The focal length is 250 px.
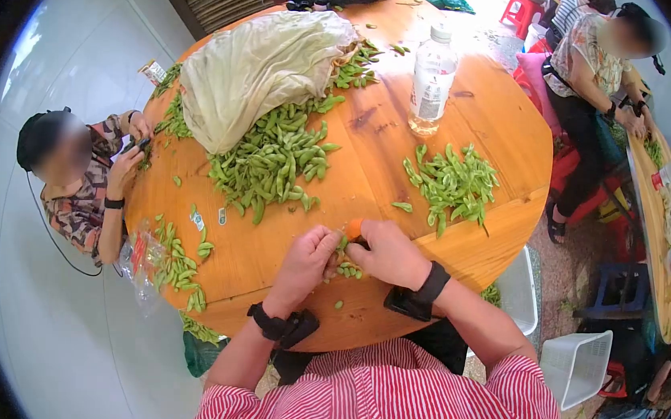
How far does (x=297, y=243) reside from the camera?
12.66 inches

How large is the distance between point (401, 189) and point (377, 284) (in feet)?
0.525

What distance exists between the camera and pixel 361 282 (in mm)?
364

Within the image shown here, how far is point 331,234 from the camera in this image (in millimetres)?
335

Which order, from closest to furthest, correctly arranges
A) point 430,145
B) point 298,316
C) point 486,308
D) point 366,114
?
point 486,308
point 298,316
point 430,145
point 366,114

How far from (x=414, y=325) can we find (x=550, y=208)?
1237mm

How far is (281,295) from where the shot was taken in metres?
0.288

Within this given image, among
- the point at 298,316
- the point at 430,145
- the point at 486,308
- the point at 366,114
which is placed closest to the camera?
the point at 486,308

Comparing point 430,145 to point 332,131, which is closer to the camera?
point 430,145

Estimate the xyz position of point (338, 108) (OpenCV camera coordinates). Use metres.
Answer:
(0.004, -0.207, 0.474)

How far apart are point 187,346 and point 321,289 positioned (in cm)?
105.3

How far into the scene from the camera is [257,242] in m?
0.405

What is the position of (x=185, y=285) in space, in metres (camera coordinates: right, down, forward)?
(-0.291, 0.142, 0.393)

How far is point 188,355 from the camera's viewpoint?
923 millimetres

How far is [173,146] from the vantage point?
519 mm

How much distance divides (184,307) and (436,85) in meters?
0.580

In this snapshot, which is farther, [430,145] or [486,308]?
[430,145]

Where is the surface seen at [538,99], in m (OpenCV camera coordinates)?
(0.946, -0.535, 0.771)

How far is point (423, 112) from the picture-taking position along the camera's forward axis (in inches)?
14.43

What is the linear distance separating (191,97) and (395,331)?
23.47 inches

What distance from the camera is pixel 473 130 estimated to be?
1.351 feet

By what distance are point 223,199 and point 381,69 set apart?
1.451 feet
